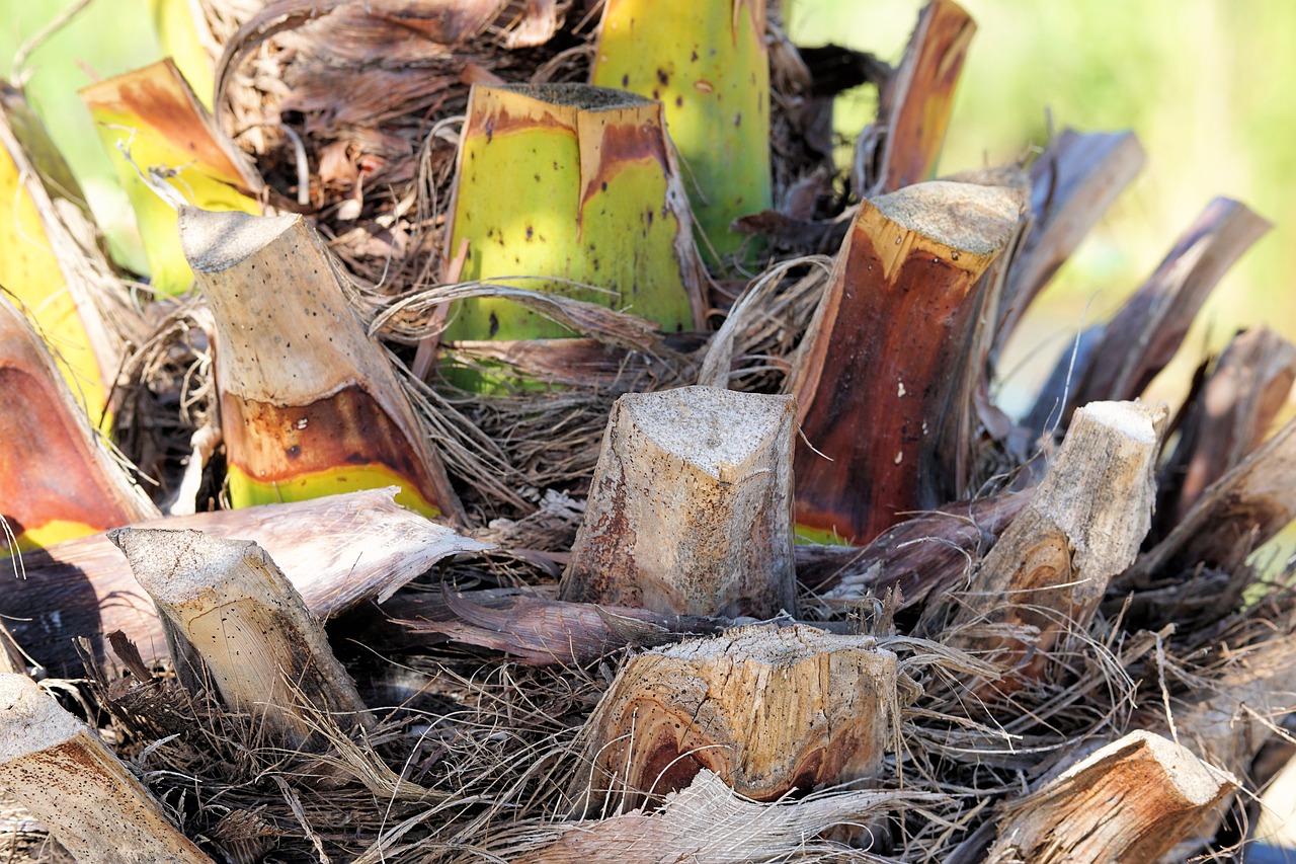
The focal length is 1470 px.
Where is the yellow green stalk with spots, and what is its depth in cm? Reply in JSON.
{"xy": [572, 209], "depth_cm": 64.1}
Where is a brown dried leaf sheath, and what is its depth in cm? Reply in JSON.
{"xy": [896, 359], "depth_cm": 60.9}
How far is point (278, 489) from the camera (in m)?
0.620
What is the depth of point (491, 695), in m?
0.569
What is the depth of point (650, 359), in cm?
65.4
